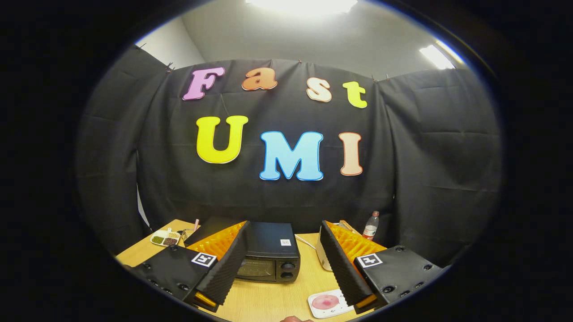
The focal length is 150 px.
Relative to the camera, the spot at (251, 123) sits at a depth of 804 millimeters.
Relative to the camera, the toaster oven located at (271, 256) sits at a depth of 308 millimeters.
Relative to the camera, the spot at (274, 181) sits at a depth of 819 millimeters.
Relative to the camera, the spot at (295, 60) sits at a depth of 862 millimeters.
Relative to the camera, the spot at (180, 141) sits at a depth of 724 millimeters.
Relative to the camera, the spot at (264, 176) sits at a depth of 812 millimeters.
